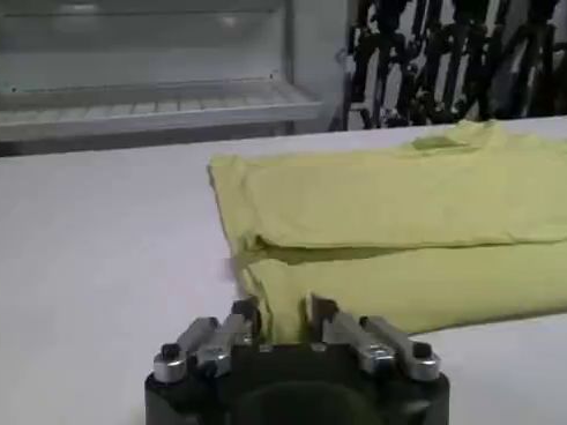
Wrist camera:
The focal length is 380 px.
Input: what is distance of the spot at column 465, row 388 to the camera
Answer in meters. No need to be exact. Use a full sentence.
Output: The camera is separated from the spot at column 465, row 388 by 0.18 meters.
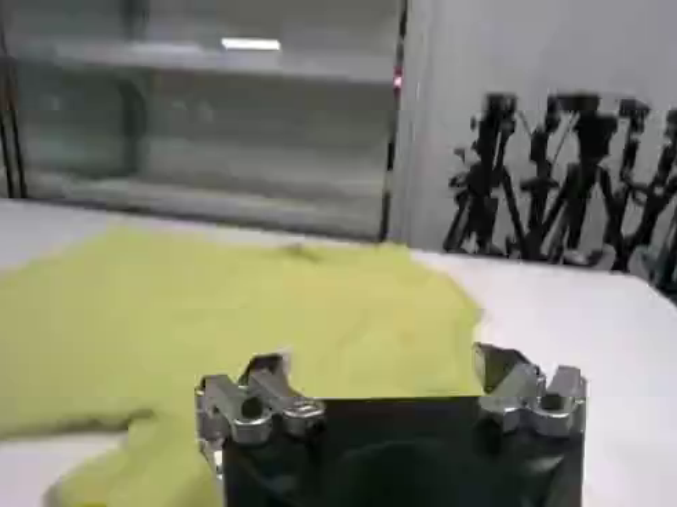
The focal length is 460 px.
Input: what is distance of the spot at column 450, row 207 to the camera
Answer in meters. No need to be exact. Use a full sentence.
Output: The camera is separated from the spot at column 450, row 207 by 1.64 meters.
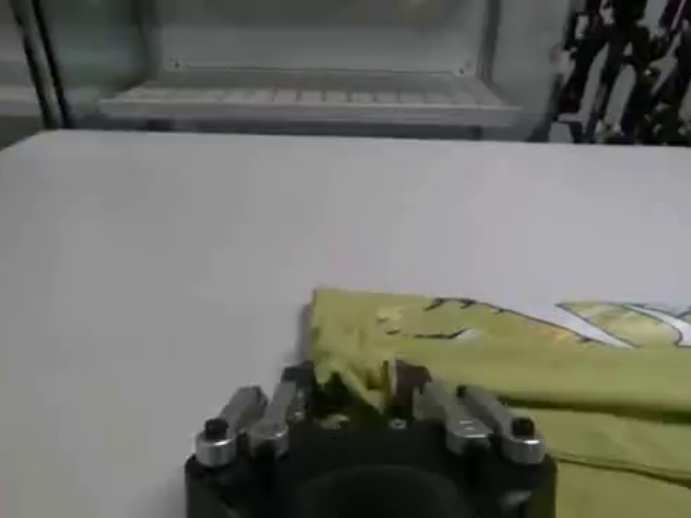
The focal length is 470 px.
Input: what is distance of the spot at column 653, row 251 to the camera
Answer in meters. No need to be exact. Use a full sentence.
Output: The camera is separated from the spot at column 653, row 251 by 0.35 meters.
